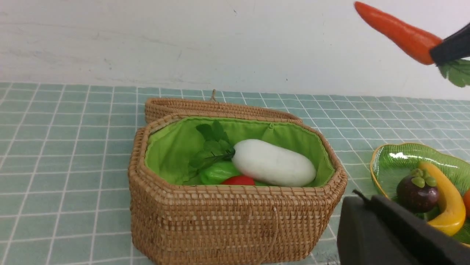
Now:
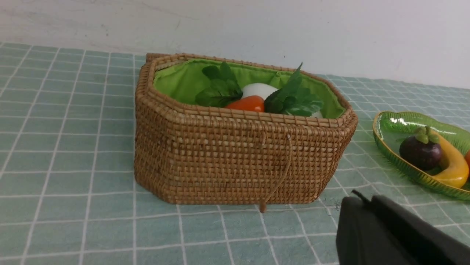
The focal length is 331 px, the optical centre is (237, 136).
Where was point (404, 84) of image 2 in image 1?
[411, 100]
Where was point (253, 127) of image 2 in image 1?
[239, 202]
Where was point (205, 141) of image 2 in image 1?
[194, 217]
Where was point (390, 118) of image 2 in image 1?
[390, 153]
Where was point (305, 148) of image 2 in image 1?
[292, 216]
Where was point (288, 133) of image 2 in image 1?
[274, 205]
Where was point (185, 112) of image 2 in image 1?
[174, 192]
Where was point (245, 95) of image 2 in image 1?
[237, 155]
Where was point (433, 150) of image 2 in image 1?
[429, 194]
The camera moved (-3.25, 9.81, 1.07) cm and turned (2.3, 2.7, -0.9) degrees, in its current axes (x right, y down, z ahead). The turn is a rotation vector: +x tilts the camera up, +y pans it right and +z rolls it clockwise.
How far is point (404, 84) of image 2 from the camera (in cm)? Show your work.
Match in image 1: (411, 100)
Lens distortion: small
Without the rotation = (411, 100) rotated by (-2.3, -2.7, 0.9) degrees = (391, 117)
Parallax in y = 117 - 84 = 33 px
Pixels from centre = 117 - 136 = -19 px
Depth = (focal length × move down - pixels from centre × move ahead) / parallax = (331 × 9.81 - (-19) × 1.07) / 33 = (3247.11 - (-20.33)) / 33 = 3267.44 / 33 = 99.0 cm
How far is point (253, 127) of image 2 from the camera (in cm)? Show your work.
Match in image 1: (239, 202)
Lens distortion: small
Without the rotation = (239, 202) rotated by (-2.3, -2.7, 0.9) degrees = (222, 216)
Parallax in y = 216 - 127 = 89 px
Pixels from centre = 216 - 136 = 80 px
Depth = (focal length × move down - pixels from centre × move ahead) / parallax = (331 × 9.81 - 80 × 1.07) / 89 = (3247.11 - 85.6) / 89 = 3161.51 / 89 = 35.5 cm
